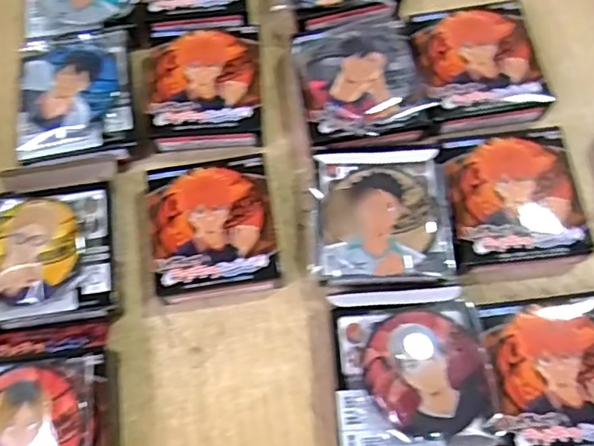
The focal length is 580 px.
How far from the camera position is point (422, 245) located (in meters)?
0.282

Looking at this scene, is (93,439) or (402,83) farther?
(402,83)

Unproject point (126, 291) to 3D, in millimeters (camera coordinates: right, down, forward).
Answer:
(-92, 37, 307)

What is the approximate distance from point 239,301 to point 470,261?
0.120m

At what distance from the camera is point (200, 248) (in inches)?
11.48

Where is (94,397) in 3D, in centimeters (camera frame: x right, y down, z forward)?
(-9.3, 8.0, 26.1)

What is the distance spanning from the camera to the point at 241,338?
29.8cm

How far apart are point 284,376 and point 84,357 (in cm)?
9.8

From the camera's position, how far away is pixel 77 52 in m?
0.322

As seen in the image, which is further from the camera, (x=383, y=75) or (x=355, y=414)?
(x=383, y=75)

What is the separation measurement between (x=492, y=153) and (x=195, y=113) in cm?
16.1

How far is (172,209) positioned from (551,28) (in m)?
0.255

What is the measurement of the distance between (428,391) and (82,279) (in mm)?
173

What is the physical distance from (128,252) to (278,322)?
0.091 m

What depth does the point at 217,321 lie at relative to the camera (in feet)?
0.985

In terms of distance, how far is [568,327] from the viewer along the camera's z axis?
27.6 centimetres

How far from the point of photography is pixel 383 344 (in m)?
0.262

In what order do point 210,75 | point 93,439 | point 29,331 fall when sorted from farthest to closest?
point 210,75 → point 29,331 → point 93,439

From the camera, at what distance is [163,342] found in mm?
297

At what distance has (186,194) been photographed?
0.993ft

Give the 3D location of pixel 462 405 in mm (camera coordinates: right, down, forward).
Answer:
(72, 80, 257)

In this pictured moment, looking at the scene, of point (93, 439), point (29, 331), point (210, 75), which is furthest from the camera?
point (210, 75)

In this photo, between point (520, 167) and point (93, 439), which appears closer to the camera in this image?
point (93, 439)
